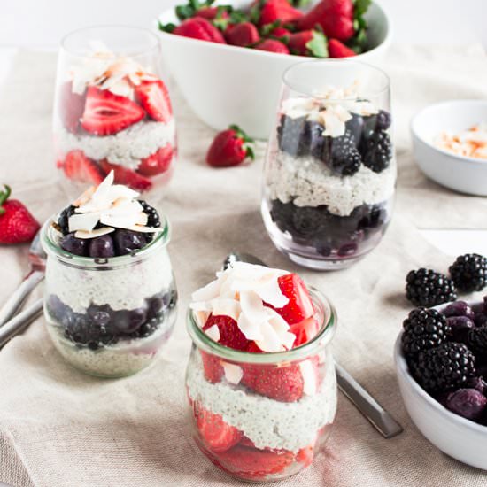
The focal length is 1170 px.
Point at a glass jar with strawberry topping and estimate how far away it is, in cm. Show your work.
Pixel: (260, 373)
Opposite edges: (257, 266), (264, 481)
Span in pixels = √((264 - 257)² + (481 - 266)²) = 215 px
True span ≈ 10.0 cm
Distance from the camera = focal length × true span / span in pixels = 1170 × 10.0 / 215 = 54.4 cm
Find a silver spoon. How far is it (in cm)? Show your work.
Pixel: (342, 374)
Opposite edges: (234, 252), (395, 435)
Span in pixels = √((395 - 234)² + (435 - 252)²) = 244 px
True span ≈ 12.9 cm
Distance from the camera = focal length × true span / span in pixels = 1170 × 12.9 / 244 = 61.9 cm
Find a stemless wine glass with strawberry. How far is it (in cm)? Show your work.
Pixel: (112, 112)
Opposite edges: (104, 28), (121, 182)
Span in pixels = √((121 - 104)² + (182 - 28)²) = 155 px
True span ≈ 9.9 cm
Distance from the camera = focal length × true span / span in pixels = 1170 × 9.9 / 155 = 74.7 cm
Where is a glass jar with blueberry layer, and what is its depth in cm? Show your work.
Pixel: (330, 165)
Opposite edges: (320, 267), (341, 60)
Span in pixels = √((341 - 320)² + (267 - 60)²) = 208 px
True span ≈ 12.4 cm
Distance from the camera = focal length × true span / span in pixels = 1170 × 12.4 / 208 = 69.8 cm
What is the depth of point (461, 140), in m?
0.853
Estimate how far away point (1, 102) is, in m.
0.982
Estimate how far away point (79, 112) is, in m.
0.746
